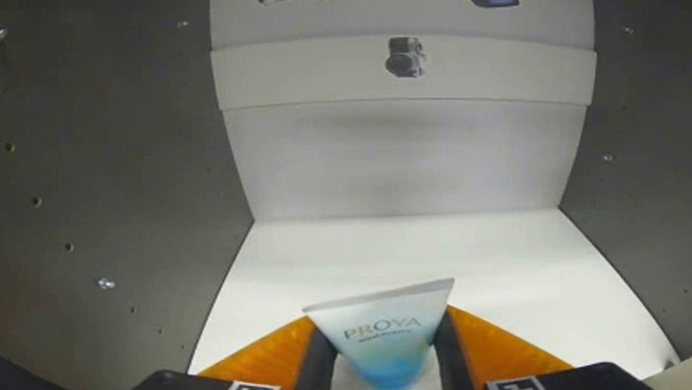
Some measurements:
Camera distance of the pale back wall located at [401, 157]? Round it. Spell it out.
Thirteen inches

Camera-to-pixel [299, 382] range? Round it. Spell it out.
Three inches

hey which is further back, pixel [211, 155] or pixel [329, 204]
Pixel [329, 204]

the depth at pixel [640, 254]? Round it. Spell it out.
Eight inches

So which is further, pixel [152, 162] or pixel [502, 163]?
Pixel [502, 163]

